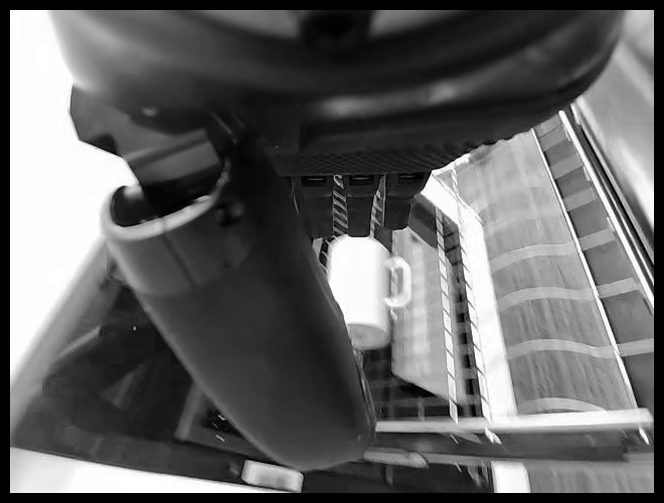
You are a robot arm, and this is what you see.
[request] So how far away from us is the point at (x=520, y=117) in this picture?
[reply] I'd say 4.8cm.
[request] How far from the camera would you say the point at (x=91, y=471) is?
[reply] Its depth is about 21.4cm.
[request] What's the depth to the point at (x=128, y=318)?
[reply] Its depth is about 26.3cm.
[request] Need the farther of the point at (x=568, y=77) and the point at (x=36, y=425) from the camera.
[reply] My answer is the point at (x=36, y=425).
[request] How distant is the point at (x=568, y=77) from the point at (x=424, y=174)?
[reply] That's roughly 6.9cm.
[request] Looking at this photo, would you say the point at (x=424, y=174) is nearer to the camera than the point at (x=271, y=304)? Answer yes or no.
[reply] No
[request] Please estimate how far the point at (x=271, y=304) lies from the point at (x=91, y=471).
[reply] ~27.1cm
